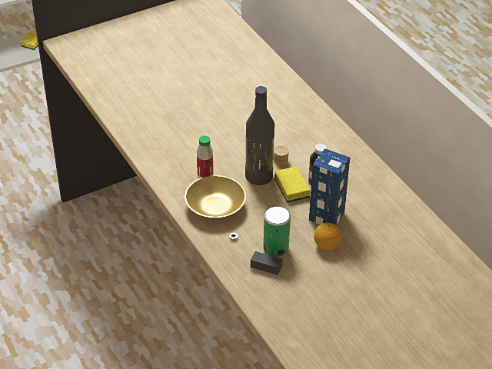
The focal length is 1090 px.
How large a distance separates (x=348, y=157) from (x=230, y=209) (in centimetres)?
35.7

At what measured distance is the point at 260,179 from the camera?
2966mm

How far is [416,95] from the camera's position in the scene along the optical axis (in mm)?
3024

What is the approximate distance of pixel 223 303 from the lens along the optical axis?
3.601 m

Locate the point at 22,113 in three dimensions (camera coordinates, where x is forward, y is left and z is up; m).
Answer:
(4.305, 0.880, 0.280)

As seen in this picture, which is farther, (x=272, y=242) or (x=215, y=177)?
(x=215, y=177)

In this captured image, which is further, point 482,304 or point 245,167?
point 245,167

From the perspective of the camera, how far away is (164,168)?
3026 mm

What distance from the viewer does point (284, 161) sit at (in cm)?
302.9

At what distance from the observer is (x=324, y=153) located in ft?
9.122

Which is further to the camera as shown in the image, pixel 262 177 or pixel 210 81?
pixel 210 81

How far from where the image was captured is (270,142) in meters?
2.893

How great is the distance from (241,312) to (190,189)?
0.417m

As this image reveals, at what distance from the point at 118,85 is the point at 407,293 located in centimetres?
113.5

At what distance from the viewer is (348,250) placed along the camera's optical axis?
2807 millimetres

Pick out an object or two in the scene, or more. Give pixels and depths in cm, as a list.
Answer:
- bowl (215, 197): 294.0 cm
- bottle (204, 157): 292.9 cm

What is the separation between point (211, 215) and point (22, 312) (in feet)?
3.237

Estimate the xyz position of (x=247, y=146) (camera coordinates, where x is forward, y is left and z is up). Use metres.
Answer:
(2.908, -0.005, 0.101)
